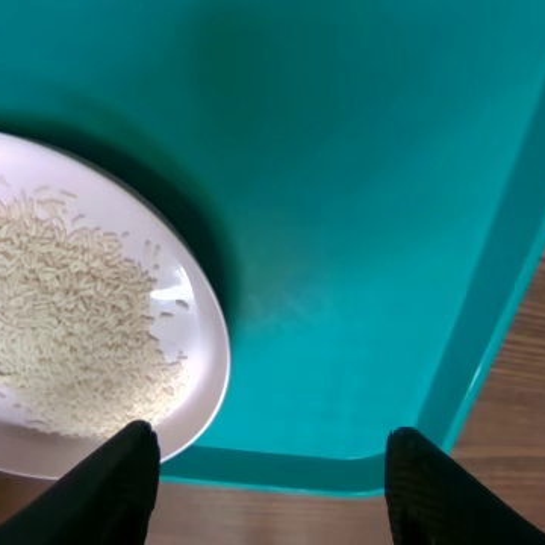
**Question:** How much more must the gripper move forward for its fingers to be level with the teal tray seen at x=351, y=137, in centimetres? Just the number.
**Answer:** 11.3

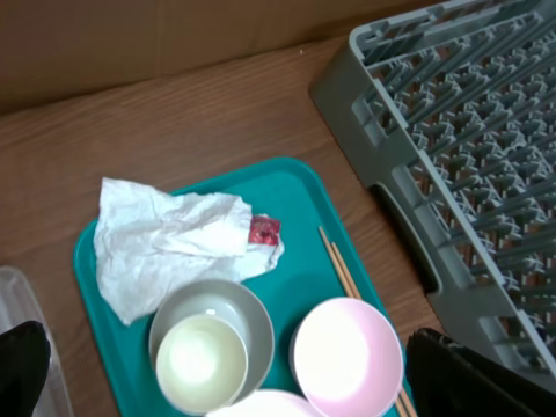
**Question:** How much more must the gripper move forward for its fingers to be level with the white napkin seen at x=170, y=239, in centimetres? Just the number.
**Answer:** 26.2

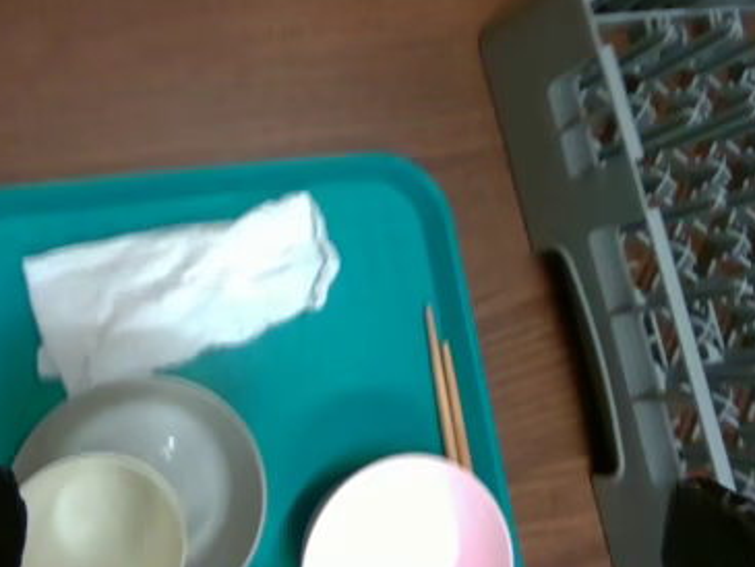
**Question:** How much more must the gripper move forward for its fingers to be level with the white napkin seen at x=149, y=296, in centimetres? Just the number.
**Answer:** 25.0

